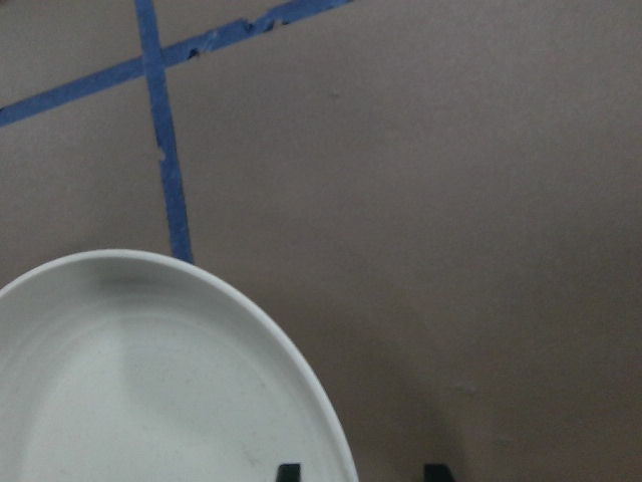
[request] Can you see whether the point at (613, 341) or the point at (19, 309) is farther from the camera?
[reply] The point at (19, 309).
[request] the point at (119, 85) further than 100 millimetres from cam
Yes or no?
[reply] Yes.
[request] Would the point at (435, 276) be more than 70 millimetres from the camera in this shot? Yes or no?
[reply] Yes.
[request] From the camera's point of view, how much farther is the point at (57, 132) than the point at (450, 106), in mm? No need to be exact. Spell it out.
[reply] Forty-six millimetres.
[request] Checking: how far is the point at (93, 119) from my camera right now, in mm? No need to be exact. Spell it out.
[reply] Two hundred twenty-three millimetres.
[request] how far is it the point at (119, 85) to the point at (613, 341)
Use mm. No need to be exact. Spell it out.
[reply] Two hundred thirty-four millimetres.
